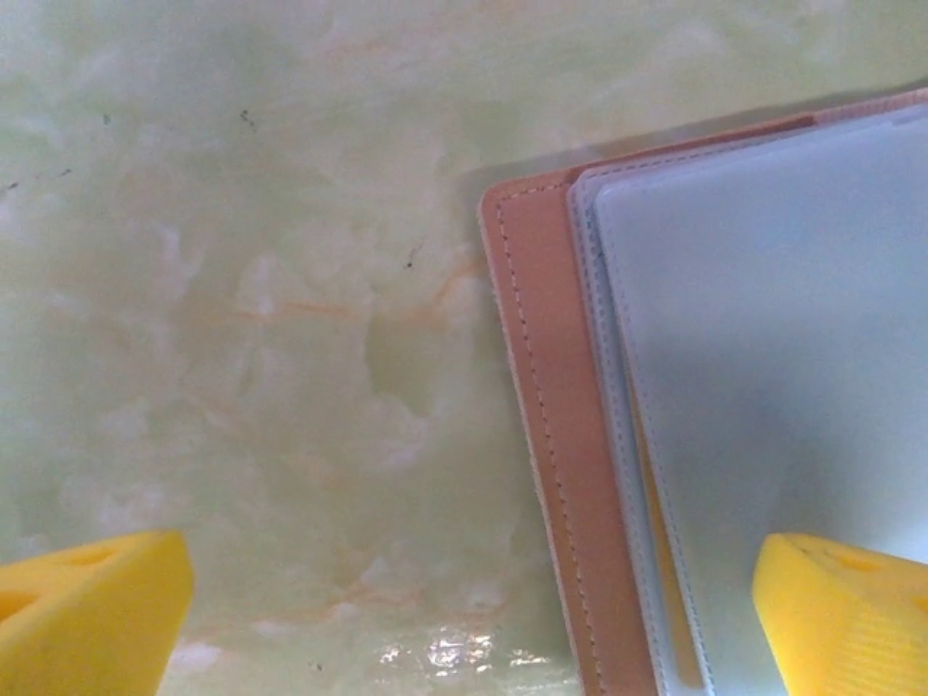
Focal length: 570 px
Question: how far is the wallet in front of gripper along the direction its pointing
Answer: 2.1 cm.

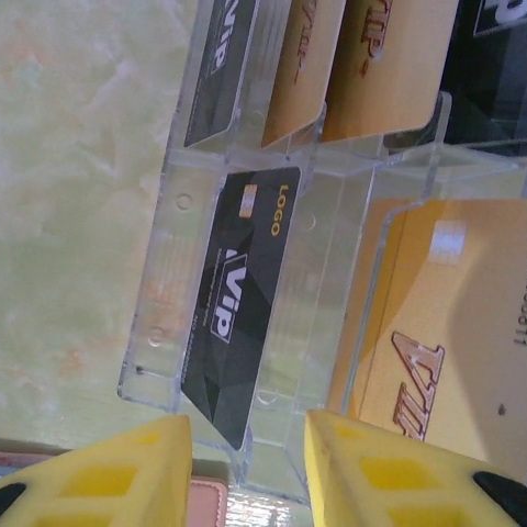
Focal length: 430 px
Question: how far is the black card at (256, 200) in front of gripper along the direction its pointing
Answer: 6.8 cm.

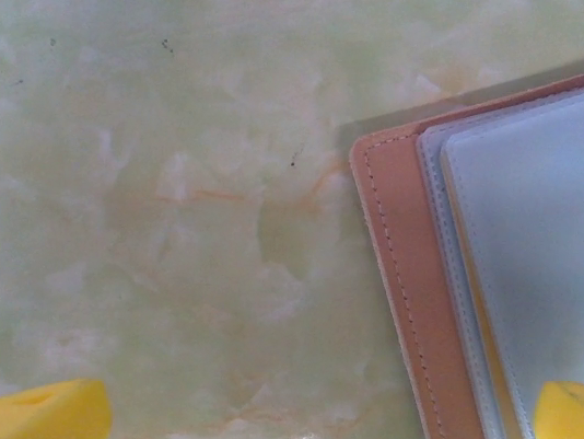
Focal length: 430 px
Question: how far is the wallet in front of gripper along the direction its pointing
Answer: 1.9 cm.

